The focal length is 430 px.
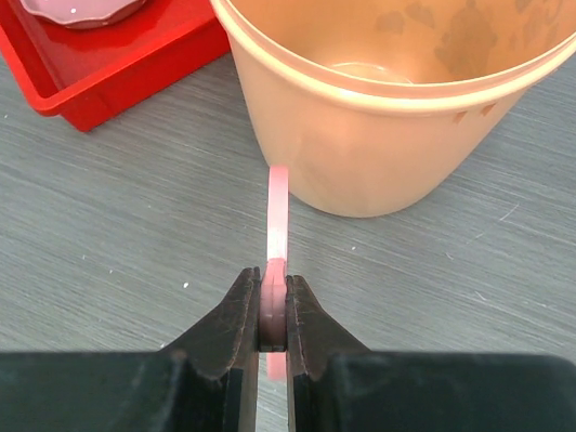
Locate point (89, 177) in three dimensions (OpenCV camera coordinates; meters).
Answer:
(-0.219, -0.043, 0.464)

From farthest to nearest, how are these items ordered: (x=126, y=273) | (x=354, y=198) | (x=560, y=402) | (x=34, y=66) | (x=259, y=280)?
(x=34, y=66), (x=126, y=273), (x=354, y=198), (x=259, y=280), (x=560, y=402)

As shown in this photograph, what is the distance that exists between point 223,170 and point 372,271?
0.624ft

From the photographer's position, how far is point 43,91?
0.43 m

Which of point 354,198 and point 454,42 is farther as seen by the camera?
point 454,42

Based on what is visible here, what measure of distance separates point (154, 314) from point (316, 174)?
216 millimetres

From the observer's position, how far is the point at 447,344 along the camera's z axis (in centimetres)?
39.7

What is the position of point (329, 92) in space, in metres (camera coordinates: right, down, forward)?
(0.021, -0.062, 0.216)

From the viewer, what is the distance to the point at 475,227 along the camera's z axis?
0.43 meters

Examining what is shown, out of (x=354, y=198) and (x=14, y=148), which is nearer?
(x=354, y=198)

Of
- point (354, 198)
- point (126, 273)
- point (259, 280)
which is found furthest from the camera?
point (126, 273)

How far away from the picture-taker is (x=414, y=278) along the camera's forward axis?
0.42 m

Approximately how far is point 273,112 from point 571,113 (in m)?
0.38

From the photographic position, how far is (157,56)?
1.430 ft

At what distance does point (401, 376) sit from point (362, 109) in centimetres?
20.0

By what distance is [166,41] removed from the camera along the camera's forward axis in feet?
1.39

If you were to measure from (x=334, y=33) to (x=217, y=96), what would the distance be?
0.15 meters

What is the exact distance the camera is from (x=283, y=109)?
26.5 centimetres

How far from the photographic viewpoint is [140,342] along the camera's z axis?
15.91 inches

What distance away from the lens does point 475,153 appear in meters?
0.46

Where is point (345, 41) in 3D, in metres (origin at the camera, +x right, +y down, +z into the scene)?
(0.064, -0.192, 0.472)

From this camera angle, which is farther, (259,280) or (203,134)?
(203,134)

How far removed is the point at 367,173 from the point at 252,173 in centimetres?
18.1
